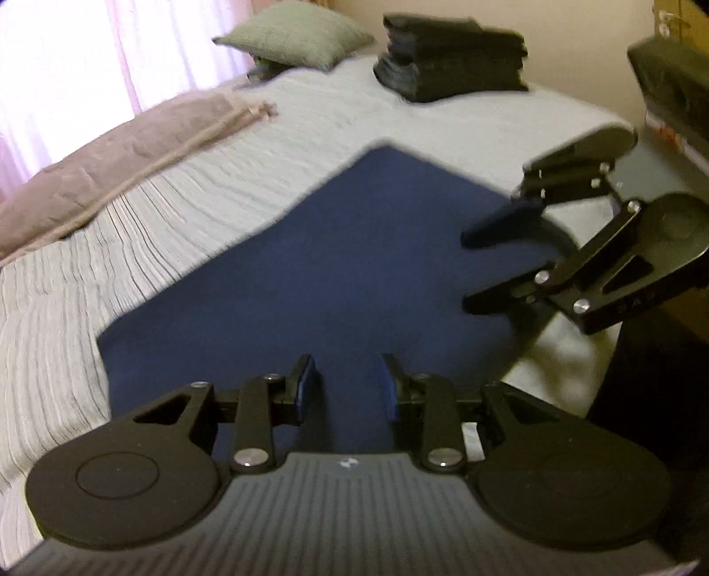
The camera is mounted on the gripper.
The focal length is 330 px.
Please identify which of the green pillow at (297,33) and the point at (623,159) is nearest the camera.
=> Of the green pillow at (297,33) and the point at (623,159), nearest the camera position is the point at (623,159).
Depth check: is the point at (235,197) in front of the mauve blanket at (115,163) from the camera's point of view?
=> Yes
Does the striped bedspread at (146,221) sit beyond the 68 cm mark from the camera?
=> No
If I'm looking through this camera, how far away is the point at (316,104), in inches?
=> The point at (316,104) is at a depth of 24.8 in.
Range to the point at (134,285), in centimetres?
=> In this image, the depth of the point at (134,285) is roughly 27.4 cm.
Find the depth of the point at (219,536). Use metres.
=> Looking through the camera, the point at (219,536) is about 0.039 m away.
